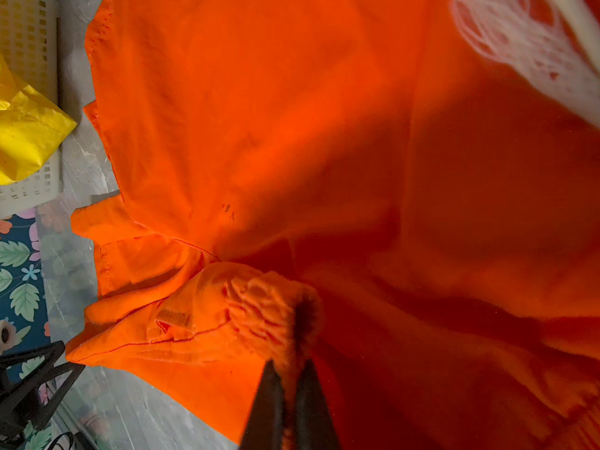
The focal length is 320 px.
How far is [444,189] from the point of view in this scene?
11.4 centimetres

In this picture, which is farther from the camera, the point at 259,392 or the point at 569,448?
the point at 569,448

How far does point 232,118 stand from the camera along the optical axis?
0.192 meters

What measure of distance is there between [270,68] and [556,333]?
0.521 ft

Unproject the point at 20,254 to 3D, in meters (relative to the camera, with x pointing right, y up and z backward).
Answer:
(-0.596, -0.058, -0.659)

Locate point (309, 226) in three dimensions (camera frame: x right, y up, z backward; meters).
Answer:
(0.005, 0.000, -0.162)

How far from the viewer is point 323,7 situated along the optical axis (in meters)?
0.141

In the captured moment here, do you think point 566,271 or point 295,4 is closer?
point 566,271

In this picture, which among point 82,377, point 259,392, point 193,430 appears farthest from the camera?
point 82,377

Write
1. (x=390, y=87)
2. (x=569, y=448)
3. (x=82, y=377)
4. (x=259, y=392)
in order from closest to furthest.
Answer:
(x=259, y=392) → (x=569, y=448) → (x=390, y=87) → (x=82, y=377)

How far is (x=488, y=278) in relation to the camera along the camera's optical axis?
10.9 cm

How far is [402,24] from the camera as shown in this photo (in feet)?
0.394

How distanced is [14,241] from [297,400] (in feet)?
2.718

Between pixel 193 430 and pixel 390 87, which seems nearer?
pixel 390 87

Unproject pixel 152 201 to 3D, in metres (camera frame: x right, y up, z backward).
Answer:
(-0.117, 0.018, -0.246)

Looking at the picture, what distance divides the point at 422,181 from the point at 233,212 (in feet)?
0.386

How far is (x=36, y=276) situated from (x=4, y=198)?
0.359m

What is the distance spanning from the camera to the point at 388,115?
13.3 centimetres

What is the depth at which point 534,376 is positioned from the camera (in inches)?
4.21

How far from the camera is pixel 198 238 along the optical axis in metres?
0.228

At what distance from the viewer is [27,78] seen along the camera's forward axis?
38.1 centimetres

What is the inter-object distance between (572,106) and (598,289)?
0.047m
